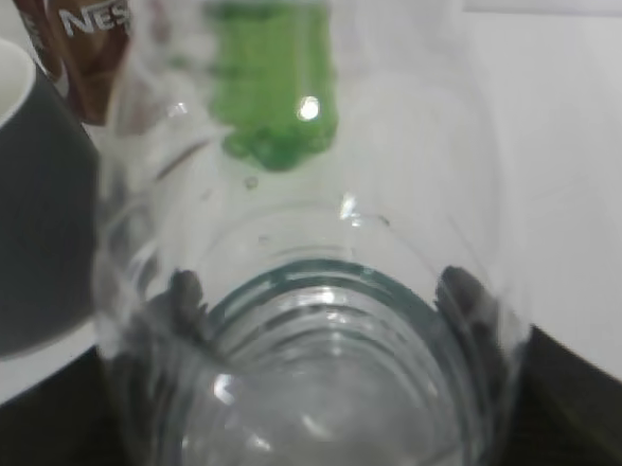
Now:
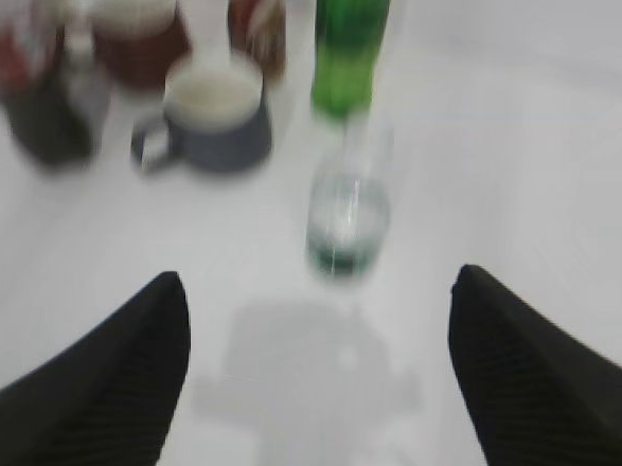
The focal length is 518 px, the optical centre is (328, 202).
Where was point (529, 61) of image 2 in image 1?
out of view
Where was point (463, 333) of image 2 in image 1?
on the gripper
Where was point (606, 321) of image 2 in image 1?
out of view
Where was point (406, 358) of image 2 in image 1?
out of view
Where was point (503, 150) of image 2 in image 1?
[576, 97]
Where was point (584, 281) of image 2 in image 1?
out of view
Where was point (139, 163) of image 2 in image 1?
out of view
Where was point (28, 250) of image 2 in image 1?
out of view
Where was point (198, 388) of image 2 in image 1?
out of view
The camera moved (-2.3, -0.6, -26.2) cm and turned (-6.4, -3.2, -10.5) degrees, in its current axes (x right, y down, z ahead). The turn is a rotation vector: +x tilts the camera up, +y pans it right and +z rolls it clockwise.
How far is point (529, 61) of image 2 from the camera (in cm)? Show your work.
Same point in image 1: out of view, so can't triangulate
Depth by eye ≈ 58.4 cm
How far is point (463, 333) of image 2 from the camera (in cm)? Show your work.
Same point in image 1: it moves with the camera, so can't triangulate
Depth by eye ≈ 11.3 cm
